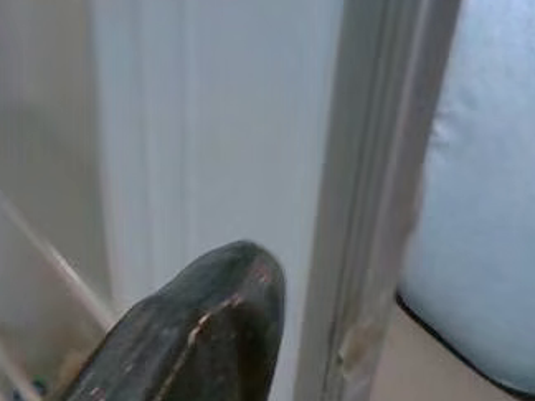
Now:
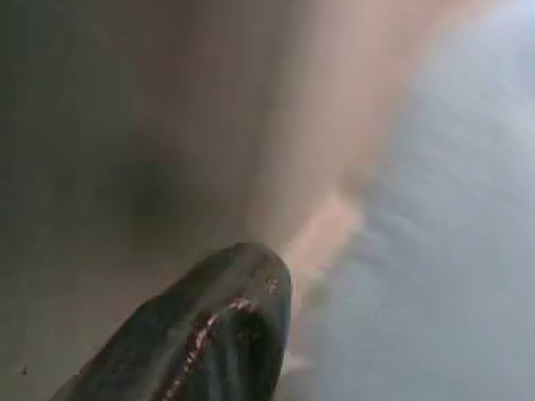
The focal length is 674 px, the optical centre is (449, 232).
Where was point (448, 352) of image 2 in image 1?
[520, 204]
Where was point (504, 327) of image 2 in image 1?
out of view
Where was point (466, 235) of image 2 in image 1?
[525, 112]
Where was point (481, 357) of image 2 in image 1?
out of view
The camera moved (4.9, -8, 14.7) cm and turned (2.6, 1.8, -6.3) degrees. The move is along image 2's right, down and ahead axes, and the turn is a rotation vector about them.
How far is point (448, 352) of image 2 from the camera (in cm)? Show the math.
Match in image 1: (520, 204)
Lens distortion: small
With the camera's turn undone = (520, 204) rotated by (-2.6, -1.8, 6.3) degrees = (500, 241)
Disparity in y = 241 - 352 = -111 px
Pixels from centre = 241 - 232 = 9 px
Depth = (focal length · move down - pixels from centre · move ahead) / disparity = (674 · (-8) - 9 · 14.7) / (-111) = (-5392 - 132.3) / (-111) = -5524.3 / (-111) = 49.8 cm
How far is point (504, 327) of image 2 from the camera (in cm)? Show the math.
Match in image 1: out of view, so can't triangulate
Depth ≈ 47.4 cm
